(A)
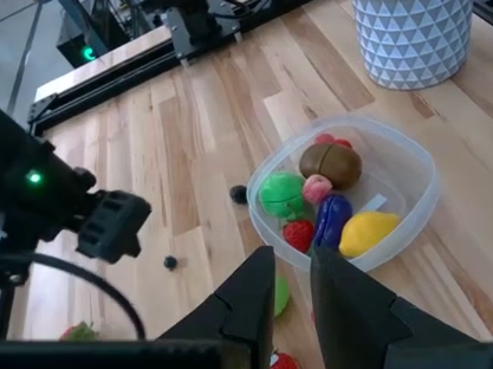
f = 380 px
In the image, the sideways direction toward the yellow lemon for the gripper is right.
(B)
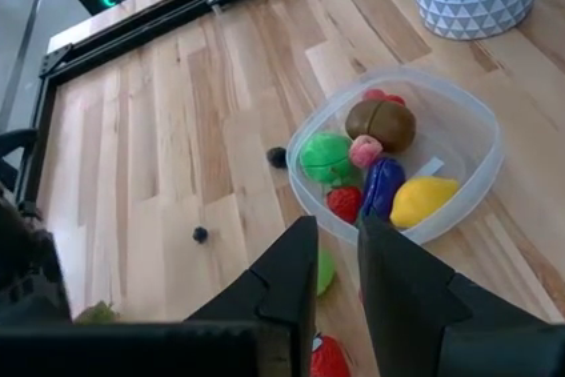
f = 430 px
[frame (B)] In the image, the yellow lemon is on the right.
